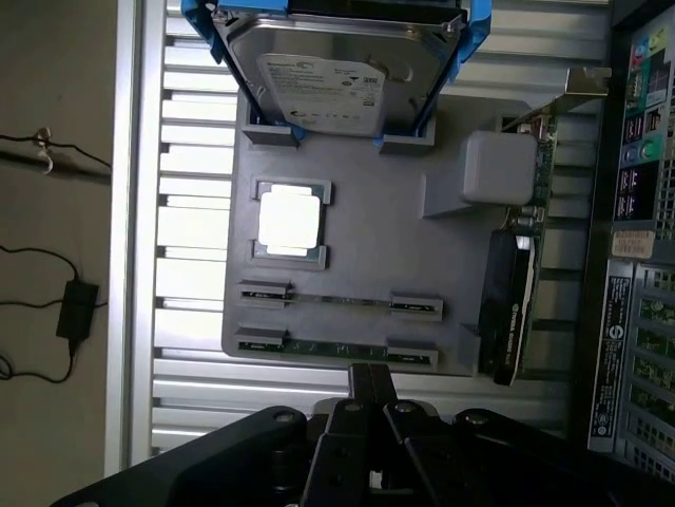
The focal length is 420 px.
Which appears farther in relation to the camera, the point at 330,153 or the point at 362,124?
the point at 330,153

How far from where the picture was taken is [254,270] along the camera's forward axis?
312 mm

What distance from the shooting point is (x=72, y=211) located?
119.1 cm

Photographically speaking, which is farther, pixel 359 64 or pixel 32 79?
pixel 32 79

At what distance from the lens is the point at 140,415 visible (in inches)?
13.06

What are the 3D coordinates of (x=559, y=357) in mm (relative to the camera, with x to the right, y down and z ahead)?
(173, 77, 320)

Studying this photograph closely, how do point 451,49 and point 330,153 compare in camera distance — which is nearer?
point 451,49

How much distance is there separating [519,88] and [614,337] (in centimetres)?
19.7

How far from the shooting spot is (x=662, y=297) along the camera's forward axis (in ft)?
0.878

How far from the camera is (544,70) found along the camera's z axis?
31.1 cm

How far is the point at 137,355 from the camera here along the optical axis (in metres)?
0.329

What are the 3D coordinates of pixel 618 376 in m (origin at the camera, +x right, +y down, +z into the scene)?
(0.204, 0.085, 0.297)

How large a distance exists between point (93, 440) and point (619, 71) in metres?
1.489

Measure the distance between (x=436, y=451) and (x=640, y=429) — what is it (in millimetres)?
282

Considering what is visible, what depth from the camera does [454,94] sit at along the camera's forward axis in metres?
0.311

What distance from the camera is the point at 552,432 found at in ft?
1.056

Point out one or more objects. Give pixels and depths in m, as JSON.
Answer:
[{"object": "grey fixture plate", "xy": [359, 255], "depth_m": 0.310}, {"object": "pale grey block", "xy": [496, 168], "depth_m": 0.169}, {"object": "hard drive", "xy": [338, 86], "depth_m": 0.213}, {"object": "expansion card", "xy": [506, 306], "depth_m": 0.239}, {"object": "ram", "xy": [335, 346], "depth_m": 0.310}, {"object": "square processor", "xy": [290, 221], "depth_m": 0.296}]

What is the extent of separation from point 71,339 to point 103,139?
588 mm
